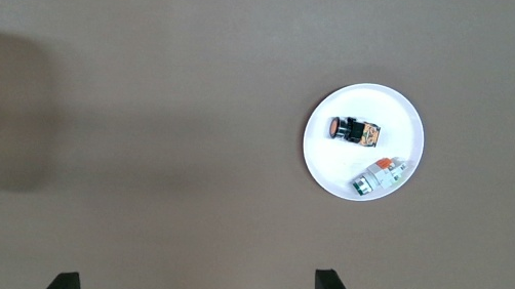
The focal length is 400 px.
I'm curious how wide the white plate @ 334,160 is. Answer in meters. Answer: approx. 0.183 m
What's the camera depth reading for the white plate @ 334,160, in meters? Answer: approx. 0.629 m
